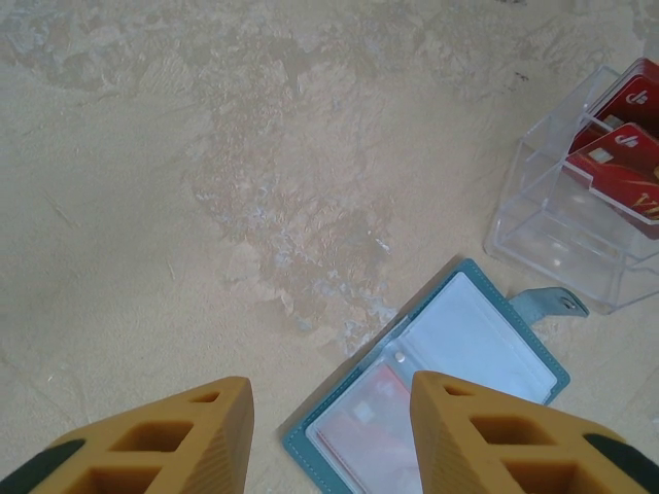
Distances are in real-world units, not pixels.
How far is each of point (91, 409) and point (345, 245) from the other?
0.161 metres

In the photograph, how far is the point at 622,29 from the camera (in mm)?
346

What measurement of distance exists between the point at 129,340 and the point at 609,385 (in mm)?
305

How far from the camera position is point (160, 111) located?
23.9cm

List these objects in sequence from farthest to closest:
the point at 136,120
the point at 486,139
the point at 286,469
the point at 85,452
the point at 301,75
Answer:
1. the point at 486,139
2. the point at 301,75
3. the point at 136,120
4. the point at 286,469
5. the point at 85,452

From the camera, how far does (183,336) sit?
0.216 m

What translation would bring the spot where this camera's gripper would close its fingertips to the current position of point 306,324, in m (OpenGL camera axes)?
(-0.012, -0.012, -0.138)

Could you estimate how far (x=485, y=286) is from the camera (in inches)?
10.08

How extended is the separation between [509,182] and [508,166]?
1.3 cm

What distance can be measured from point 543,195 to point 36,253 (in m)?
0.323

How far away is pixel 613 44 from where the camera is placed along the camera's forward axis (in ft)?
1.115

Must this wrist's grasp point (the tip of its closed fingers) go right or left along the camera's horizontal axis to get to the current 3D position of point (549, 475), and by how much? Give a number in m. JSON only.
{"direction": "right", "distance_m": 0.033}

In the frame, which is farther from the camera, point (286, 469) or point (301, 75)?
point (301, 75)

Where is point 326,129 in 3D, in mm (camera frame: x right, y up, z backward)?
(1, 75, -261)

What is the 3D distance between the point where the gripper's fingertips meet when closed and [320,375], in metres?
0.140

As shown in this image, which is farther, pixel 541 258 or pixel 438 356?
pixel 541 258

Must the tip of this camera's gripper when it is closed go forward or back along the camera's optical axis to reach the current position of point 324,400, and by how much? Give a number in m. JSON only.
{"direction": "forward", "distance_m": 0.126}

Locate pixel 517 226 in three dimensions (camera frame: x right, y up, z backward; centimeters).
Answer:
(13.4, 1.2, -27.9)

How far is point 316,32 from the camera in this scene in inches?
10.83

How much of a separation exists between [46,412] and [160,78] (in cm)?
19.3

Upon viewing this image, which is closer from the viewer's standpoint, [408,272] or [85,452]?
[85,452]

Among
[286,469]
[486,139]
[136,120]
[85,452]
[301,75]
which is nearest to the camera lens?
[85,452]

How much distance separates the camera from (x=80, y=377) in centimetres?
20.1

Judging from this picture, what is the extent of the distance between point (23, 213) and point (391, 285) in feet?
0.687

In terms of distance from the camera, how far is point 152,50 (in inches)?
9.67

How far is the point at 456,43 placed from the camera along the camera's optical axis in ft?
0.988

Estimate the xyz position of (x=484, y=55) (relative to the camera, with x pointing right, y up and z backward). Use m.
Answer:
(0.122, 0.145, -0.305)
